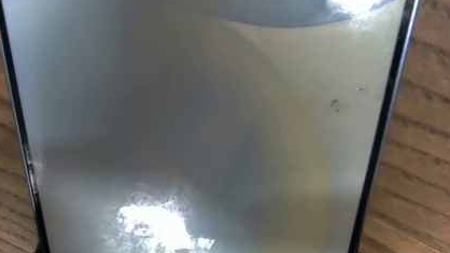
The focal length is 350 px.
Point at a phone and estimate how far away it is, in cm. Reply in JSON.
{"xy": [205, 65], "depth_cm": 6.7}
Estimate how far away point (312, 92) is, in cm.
7.0
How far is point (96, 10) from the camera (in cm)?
6.2
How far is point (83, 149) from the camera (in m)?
0.072
